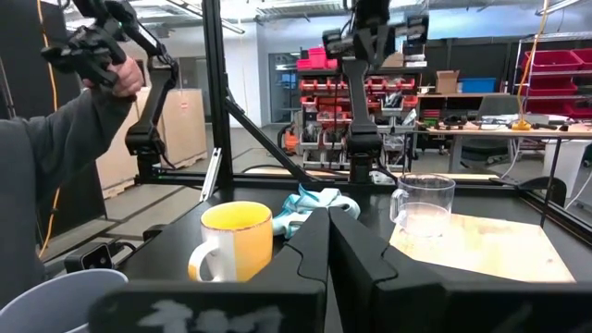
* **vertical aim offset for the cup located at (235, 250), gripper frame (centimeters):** 15 down
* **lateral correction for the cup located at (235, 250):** left
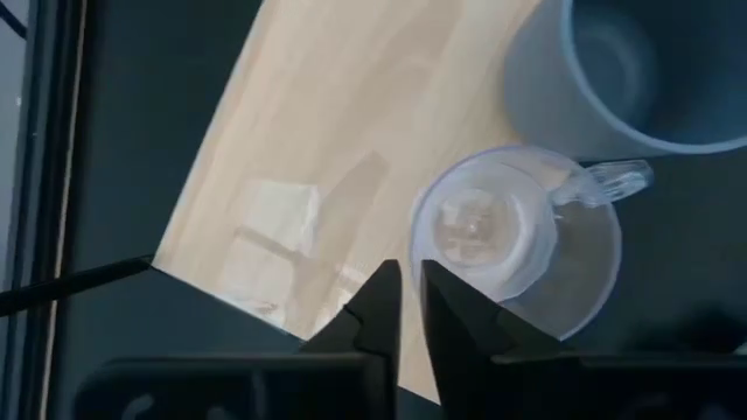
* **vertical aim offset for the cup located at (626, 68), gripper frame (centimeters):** 6 up
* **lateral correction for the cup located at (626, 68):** right
